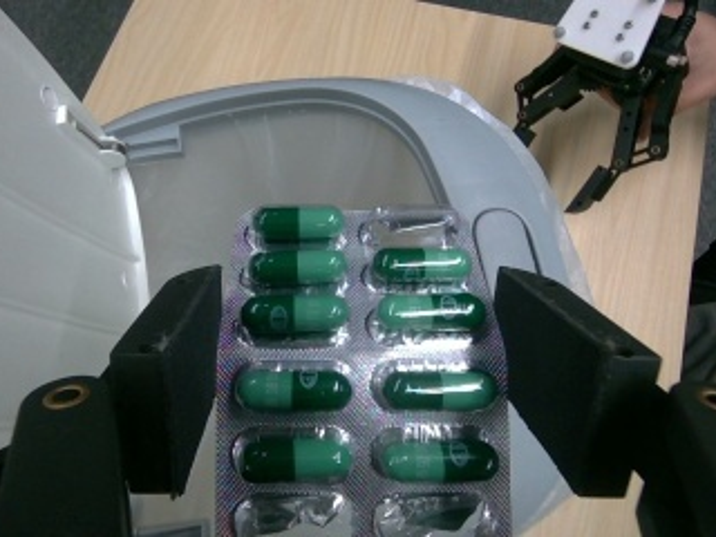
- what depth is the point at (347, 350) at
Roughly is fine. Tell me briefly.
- 85 millimeters or so.
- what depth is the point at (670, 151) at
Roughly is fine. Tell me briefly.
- 466 millimeters or so.
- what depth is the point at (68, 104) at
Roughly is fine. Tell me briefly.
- 166 millimeters or so.
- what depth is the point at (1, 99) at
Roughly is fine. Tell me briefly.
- 134 millimeters or so.
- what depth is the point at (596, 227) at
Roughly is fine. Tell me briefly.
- 444 millimeters or so.
